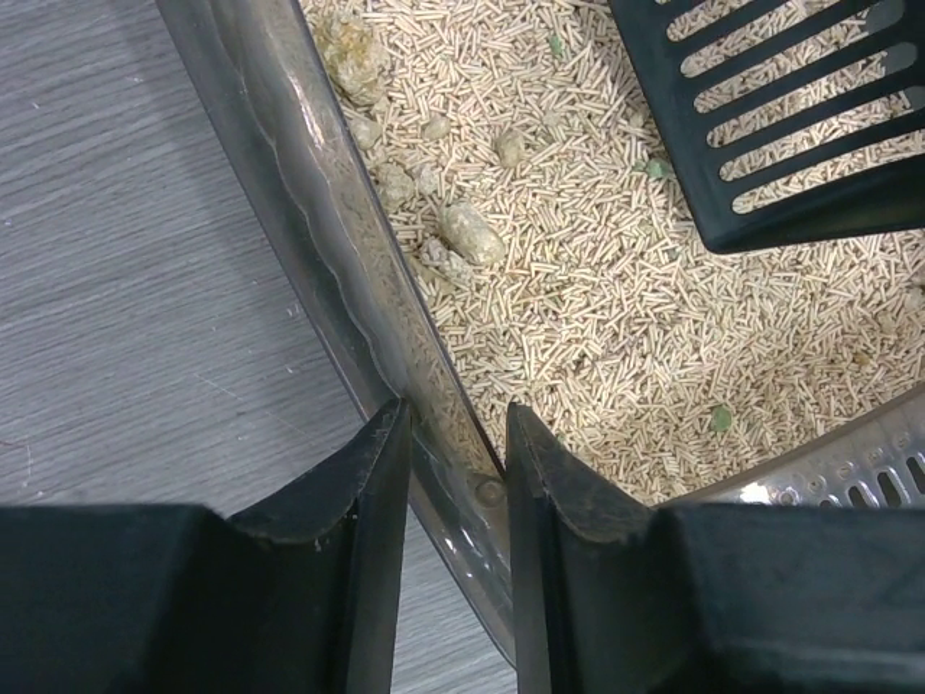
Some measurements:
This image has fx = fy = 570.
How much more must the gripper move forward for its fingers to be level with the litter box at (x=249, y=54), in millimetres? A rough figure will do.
About 38 mm

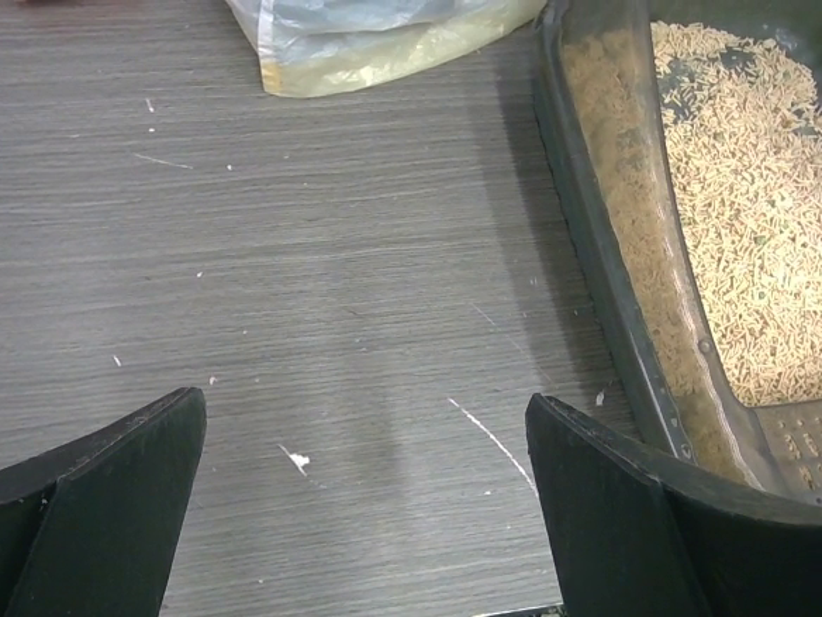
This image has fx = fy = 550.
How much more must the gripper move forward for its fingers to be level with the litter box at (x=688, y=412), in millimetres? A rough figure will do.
About 62 mm

